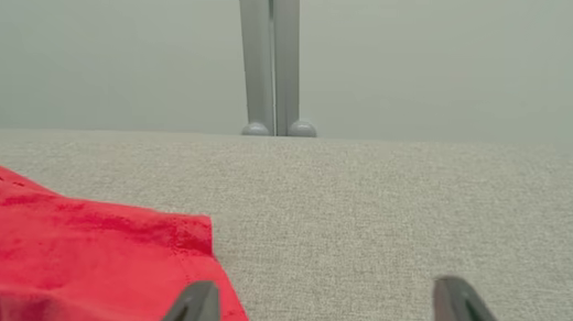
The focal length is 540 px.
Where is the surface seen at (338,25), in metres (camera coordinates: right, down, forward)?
(0.064, -0.158, 0.681)

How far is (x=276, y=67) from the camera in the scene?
70.0cm

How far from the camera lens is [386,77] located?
0.702 metres

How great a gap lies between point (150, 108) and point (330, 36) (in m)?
0.244

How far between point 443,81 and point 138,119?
1.286 ft

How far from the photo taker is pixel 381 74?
699 millimetres

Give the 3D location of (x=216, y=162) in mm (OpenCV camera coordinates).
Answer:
(-45, 2, 364)

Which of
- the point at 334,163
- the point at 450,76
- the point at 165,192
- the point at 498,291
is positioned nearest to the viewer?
the point at 498,291

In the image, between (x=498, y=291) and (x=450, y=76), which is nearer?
(x=498, y=291)

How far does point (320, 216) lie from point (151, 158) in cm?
13.1

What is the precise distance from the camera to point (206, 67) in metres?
0.701

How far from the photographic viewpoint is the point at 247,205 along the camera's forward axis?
1.013 ft

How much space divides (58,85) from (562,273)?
64.1 cm

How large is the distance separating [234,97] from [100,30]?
17.5 cm

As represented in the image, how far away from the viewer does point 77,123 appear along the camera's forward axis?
73.3 centimetres

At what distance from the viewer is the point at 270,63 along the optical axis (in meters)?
0.697

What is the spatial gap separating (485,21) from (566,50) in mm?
111

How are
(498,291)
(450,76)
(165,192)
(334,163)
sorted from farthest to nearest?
(450,76) → (334,163) → (165,192) → (498,291)

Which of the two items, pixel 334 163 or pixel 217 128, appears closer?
pixel 334 163

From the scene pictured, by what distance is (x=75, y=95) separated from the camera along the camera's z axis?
2.363 feet

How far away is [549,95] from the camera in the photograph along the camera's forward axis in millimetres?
702

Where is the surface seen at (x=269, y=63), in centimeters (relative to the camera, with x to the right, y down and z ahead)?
(-2.0, -11.7, 69.7)
